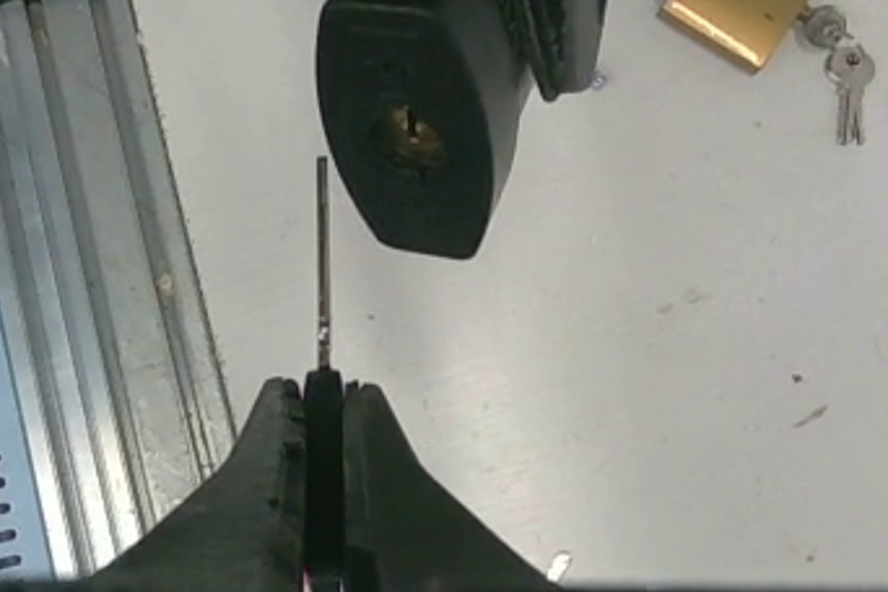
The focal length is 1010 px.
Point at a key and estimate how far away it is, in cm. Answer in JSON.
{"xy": [850, 68], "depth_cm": 43.7}
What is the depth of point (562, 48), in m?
0.174
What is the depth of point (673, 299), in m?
0.428
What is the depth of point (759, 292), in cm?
42.6
